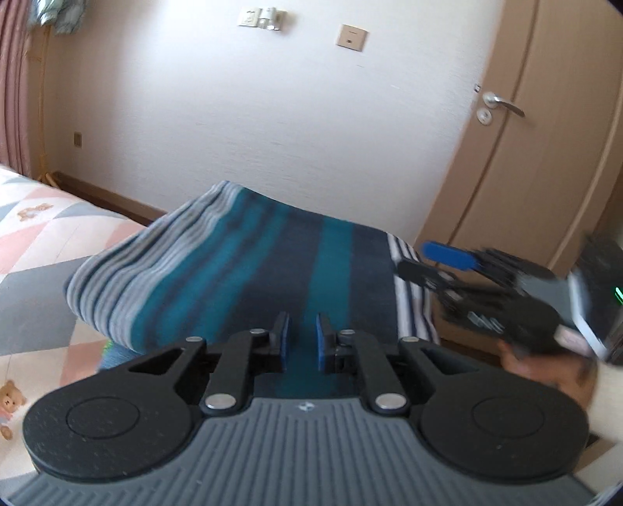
1. please estimate depth for the surface at [482, 322]
143 millimetres
2. I'd like the distance from the camera to the surface at [502, 181].
794 millimetres
3. Is the surface at [223, 72] less than 2000 millimetres out from the lens? Return a boolean.
True
4. I need to know which is nearer the camera, the wooden door at pixel [537, 128] or the surface at [215, 396].
The surface at [215, 396]
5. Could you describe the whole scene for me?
A black gripper with a ribbed grey base reaches toward a folded striped cloth in navy, teal and white, in what looks like a bedroom. To the left is a bed cover with pastel patches and teddy bears, and on the right a hand holds another black gripper device with a blue tip. Behind them are a pale wall with switches and a light brown door with a metal handle.
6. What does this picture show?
It shows a gripper's view of a folded striped cloth beside a bed, with a second hand-held gripper on the right and a closed door behind.
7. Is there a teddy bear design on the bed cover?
Yes, there are teddy bears printed on it.
